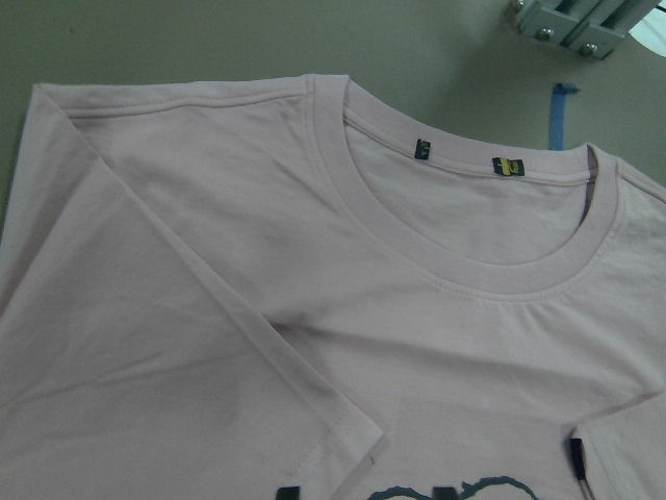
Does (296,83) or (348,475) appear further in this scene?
(296,83)

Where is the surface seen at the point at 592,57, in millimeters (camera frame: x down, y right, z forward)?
(-133, 176, 328)

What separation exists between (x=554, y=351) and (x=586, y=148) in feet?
0.438

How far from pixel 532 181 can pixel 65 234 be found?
0.247 meters

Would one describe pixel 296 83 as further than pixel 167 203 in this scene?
Yes

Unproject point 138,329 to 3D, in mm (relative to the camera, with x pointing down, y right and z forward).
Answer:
(33, -84, 208)

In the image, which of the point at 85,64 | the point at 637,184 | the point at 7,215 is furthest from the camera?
the point at 637,184

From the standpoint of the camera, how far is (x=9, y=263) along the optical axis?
20.4 centimetres

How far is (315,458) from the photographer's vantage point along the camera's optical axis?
0.208 m

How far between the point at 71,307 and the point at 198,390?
64 mm

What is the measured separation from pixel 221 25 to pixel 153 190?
10.5 centimetres

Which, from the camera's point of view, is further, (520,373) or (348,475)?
(520,373)

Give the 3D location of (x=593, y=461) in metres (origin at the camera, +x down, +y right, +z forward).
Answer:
(0.104, 0.129, 0.239)

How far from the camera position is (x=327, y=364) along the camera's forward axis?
0.729 feet

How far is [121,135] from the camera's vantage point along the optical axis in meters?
0.233

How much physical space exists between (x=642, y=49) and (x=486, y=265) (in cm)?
22.3

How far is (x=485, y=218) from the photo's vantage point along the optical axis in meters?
0.268

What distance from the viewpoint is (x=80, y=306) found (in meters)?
0.205

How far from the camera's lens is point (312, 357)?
22.2 cm

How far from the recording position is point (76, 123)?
22.9cm

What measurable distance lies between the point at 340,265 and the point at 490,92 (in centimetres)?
15.1

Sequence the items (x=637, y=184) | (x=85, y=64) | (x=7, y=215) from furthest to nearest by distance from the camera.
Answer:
(x=637, y=184) > (x=85, y=64) > (x=7, y=215)

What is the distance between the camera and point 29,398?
19.0 centimetres
